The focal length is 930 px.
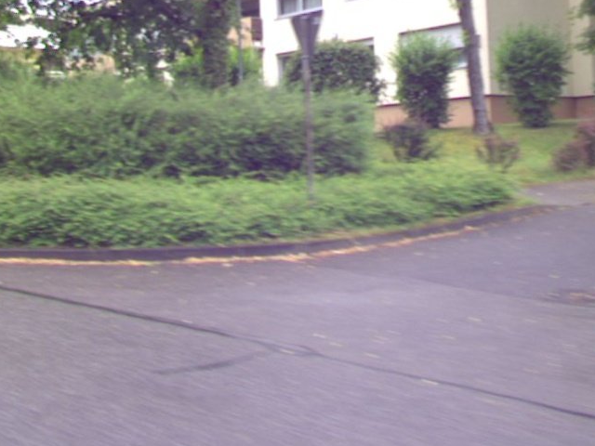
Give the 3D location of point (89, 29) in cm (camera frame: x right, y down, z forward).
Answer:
(-467, -423, 2054)

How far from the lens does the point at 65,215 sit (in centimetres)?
1076

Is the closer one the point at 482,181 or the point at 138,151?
the point at 138,151

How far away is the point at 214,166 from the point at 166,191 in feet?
5.74

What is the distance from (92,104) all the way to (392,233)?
4.59 m

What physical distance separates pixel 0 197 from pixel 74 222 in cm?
115

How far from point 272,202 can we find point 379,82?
12732 mm

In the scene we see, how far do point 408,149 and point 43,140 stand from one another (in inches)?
346

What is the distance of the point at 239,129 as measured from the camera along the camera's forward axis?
12.9 metres

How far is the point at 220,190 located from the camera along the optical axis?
41.4 feet

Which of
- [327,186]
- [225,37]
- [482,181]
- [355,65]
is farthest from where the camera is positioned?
[355,65]

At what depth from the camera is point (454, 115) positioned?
955 inches

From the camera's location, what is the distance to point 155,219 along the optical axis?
36.0 feet

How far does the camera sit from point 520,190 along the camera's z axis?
14.4 metres

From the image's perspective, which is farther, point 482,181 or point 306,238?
point 482,181

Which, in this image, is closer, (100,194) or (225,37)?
(100,194)

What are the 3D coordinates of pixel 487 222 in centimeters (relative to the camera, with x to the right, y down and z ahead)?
(274, -2, 1342)

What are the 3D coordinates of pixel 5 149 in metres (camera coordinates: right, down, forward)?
(-4.10, -1.02, 13.08)

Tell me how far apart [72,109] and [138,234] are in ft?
8.76

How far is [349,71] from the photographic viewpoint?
75.8 ft

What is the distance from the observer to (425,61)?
23958 millimetres

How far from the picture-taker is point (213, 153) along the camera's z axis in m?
12.9

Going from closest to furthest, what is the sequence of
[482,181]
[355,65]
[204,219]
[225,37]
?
[204,219] → [482,181] → [225,37] → [355,65]
